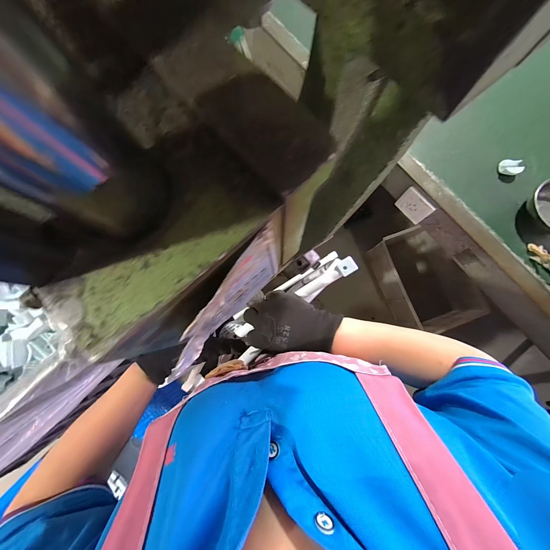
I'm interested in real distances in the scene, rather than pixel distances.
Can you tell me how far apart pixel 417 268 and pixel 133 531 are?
1.721 m

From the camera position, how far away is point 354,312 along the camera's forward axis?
1583mm

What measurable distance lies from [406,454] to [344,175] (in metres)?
0.194

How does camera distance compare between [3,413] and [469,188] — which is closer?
[3,413]

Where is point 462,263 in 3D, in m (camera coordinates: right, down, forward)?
(0.524, -0.033, 0.666)

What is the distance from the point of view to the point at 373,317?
149.4cm

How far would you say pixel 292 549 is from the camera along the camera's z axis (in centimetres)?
13.7

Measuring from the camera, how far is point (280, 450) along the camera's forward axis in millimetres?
179

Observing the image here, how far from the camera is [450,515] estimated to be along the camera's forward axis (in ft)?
0.455

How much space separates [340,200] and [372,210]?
1.451 meters

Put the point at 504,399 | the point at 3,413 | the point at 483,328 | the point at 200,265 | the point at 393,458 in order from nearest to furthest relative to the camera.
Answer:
the point at 200,265 → the point at 393,458 → the point at 504,399 → the point at 3,413 → the point at 483,328

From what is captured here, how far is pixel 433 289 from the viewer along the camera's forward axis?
154.6cm

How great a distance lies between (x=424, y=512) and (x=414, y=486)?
0.012 m

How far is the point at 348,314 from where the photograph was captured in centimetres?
159.7

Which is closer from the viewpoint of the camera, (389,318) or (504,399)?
(504,399)

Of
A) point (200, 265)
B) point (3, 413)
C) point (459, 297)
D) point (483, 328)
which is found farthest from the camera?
point (459, 297)

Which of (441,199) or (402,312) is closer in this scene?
(441,199)

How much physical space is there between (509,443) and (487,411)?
0.093 feet

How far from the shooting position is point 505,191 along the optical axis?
0.666 meters

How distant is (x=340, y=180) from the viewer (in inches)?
6.25

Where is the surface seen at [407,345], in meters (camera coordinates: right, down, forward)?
(0.166, 0.088, 0.297)

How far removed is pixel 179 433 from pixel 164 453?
0.051ft

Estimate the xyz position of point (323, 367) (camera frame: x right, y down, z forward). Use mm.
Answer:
(46, 86, 223)
